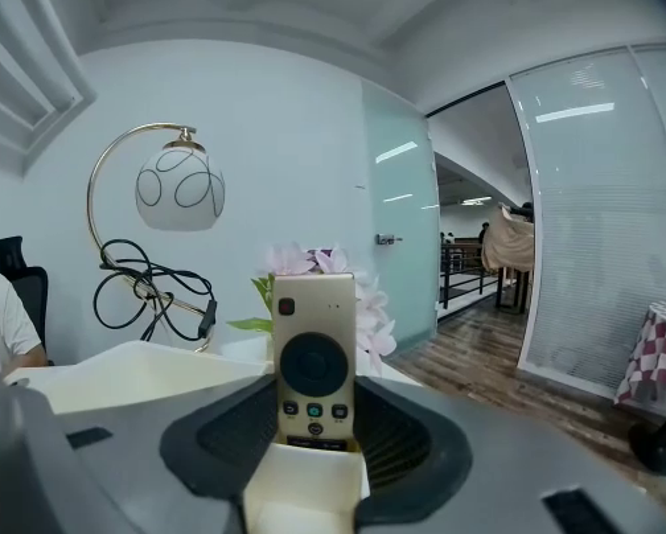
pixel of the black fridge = no black fridge visible
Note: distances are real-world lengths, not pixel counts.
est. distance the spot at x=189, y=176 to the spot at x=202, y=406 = 9.8 in
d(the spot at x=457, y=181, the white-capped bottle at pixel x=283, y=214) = not in frame
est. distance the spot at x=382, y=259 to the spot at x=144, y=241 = 58.7 in
